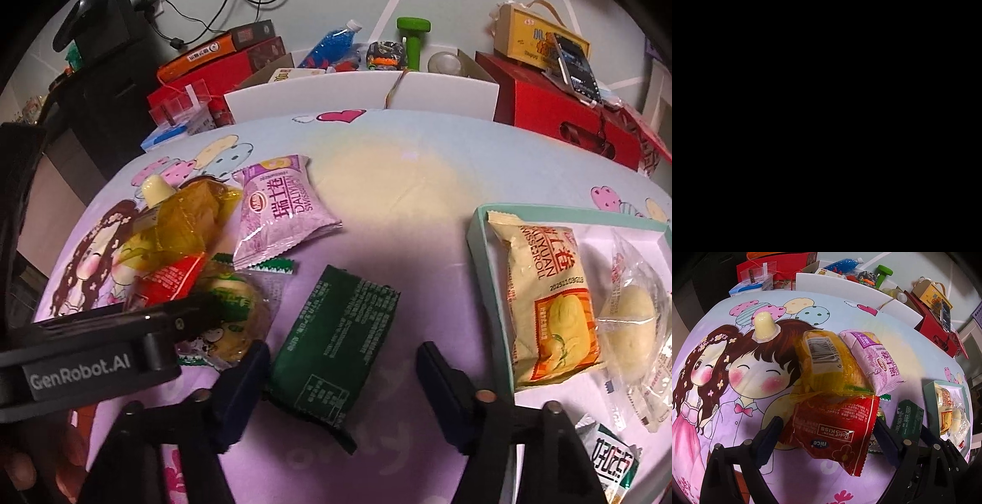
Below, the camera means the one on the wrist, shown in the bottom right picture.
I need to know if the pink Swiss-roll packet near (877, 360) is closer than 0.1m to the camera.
nope
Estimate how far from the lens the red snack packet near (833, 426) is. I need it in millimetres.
87
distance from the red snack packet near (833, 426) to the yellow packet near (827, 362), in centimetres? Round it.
5
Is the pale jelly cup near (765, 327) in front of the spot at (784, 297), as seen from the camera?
yep
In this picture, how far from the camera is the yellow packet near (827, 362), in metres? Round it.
0.09
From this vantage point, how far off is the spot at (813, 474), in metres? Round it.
0.10
